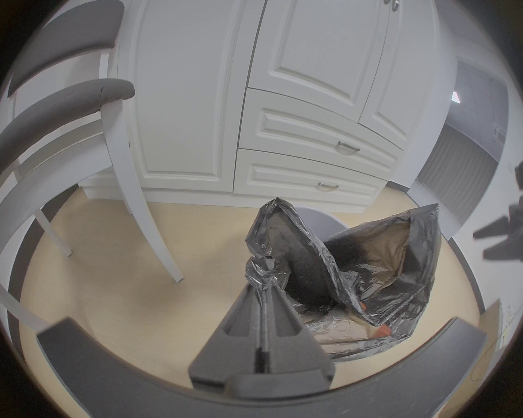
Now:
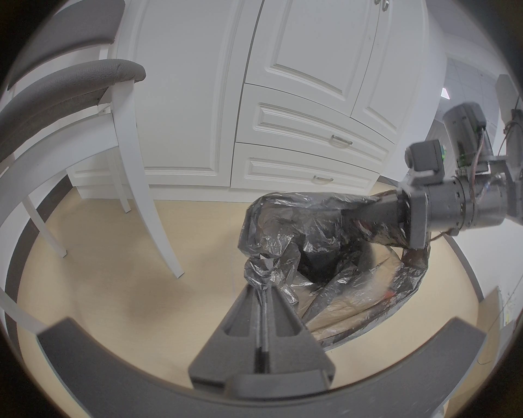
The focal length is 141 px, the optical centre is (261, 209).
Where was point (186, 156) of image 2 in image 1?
[189, 161]
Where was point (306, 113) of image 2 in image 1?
[311, 119]
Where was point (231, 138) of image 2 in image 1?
[234, 144]
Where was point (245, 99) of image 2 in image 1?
[248, 105]
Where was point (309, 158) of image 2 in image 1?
[313, 164]
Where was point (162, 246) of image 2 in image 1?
[162, 254]
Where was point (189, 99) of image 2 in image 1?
[191, 104]
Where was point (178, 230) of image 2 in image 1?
[180, 235]
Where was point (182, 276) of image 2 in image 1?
[182, 281]
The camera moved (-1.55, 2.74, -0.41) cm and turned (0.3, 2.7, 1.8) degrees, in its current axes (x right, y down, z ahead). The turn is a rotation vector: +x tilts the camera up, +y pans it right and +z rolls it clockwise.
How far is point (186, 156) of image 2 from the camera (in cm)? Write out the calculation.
In image 1: (189, 161)
Lens distortion: too large to triangulate
Estimated depth: about 42.4 cm
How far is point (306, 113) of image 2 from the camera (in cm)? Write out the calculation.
In image 1: (311, 119)
Lens distortion: too large to triangulate
Estimated depth: about 39.7 cm
